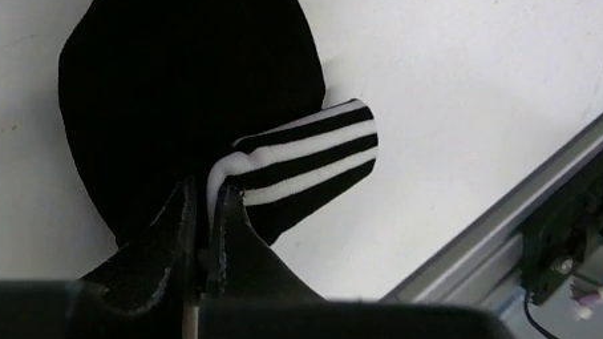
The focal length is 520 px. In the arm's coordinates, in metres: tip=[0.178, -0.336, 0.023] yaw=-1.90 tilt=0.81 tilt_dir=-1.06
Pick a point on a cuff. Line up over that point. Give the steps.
Cuff: pixel (322, 150)
Where the gripper would land: (186, 178)
Gap right in the picture: about 0.031 m
Gap up in the picture: about 0.012 m
Picture right, in the arm's axes = (cos(yaw), sin(yaw)) = (cos(-1.90), sin(-1.90)) = (-0.323, -0.946)
Picture up, in the arm's axes = (-sin(yaw), cos(yaw)) = (0.946, -0.323)
Move = gap right * picture right + gap up * picture up = 0.031 * (-0.323, -0.946) + 0.012 * (0.946, -0.323) = (0.001, -0.033) m
New position = tip + move = (0.178, -0.336) + (0.001, -0.033) = (0.179, -0.369) m
Length of the move = sqrt(0.001^2 + (-0.033)^2) = 0.033 m
Lined up to begin with (within 0.02 m)? 0.033 >= 0.02, so no
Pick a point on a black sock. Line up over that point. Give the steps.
Black sock: pixel (189, 64)
Where the gripper would land: (186, 178)
Gap right in the picture: about -0.003 m
Gap up in the picture: about 0.037 m
Picture right, in the arm's axes = (cos(yaw), sin(yaw)) = (cos(-1.90), sin(-1.90)) = (-0.323, -0.946)
Picture up, in the arm's axes = (-sin(yaw), cos(yaw)) = (0.946, -0.323)
Move = gap right * picture right + gap up * picture up = -0.003 * (-0.323, -0.946) + 0.037 * (0.946, -0.323) = (0.036, -0.009) m
New position = tip + move = (0.178, -0.336) + (0.036, -0.009) = (0.214, -0.345) m
Length of the move = sqrt(0.036^2 + (-0.009)^2) = 0.037 m
Lined up to begin with (within 0.02 m)? 0.037 >= 0.02, so no
